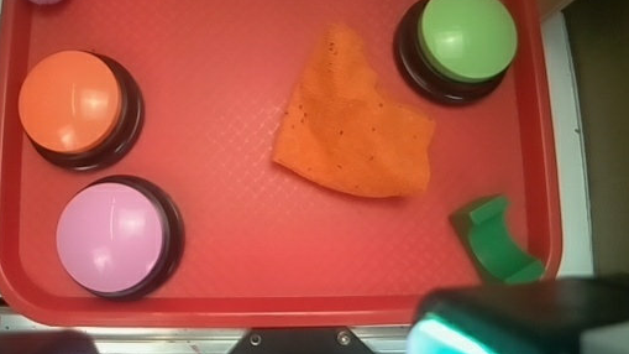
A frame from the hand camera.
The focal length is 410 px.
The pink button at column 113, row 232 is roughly 2.8in across.
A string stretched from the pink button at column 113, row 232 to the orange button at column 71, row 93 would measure 3.9in.
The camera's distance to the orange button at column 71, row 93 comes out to 10.5in.
